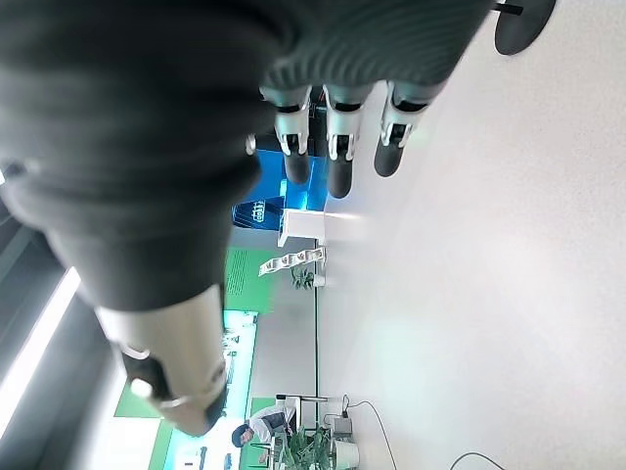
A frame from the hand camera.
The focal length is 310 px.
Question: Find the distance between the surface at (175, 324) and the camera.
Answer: 2.5 inches

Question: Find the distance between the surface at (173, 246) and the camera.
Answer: 2.2 inches

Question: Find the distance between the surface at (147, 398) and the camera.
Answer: 2.8 inches

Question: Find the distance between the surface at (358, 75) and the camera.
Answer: 3.0 inches

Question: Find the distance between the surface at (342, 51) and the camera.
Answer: 2.7 inches

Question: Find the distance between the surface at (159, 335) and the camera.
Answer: 2.5 inches

